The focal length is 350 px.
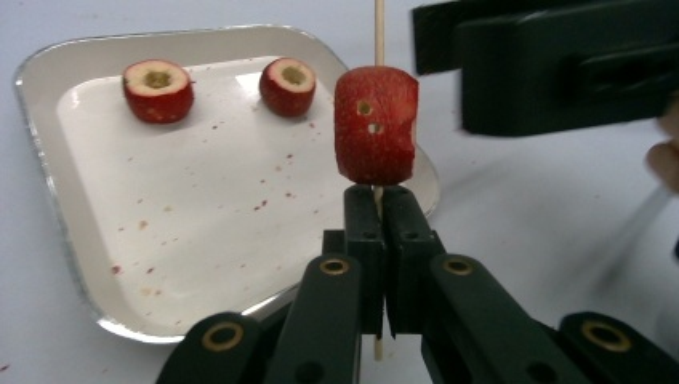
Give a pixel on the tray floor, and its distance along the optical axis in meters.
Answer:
[199,208], 0.143 meters

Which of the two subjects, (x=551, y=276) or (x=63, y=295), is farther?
(x=551, y=276)

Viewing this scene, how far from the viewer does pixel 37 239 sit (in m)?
0.123

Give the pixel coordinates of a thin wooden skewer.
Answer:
(380, 31)

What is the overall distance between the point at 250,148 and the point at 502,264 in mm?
139

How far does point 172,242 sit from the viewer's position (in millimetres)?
132

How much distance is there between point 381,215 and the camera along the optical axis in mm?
91

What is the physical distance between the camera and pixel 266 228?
0.483 ft

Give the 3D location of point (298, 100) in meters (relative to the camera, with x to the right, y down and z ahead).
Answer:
(-0.021, -0.047, 0.179)

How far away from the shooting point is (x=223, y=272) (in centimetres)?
13.1

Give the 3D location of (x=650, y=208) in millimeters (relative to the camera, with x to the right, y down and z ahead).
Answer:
(218, 12, 242)

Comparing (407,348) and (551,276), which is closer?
(407,348)

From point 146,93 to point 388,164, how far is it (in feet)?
0.394

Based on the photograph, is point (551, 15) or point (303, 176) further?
point (303, 176)

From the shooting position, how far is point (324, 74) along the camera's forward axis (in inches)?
8.46

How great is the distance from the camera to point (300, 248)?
0.479 feet

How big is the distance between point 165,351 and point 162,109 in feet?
0.327

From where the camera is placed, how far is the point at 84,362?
0.106 meters
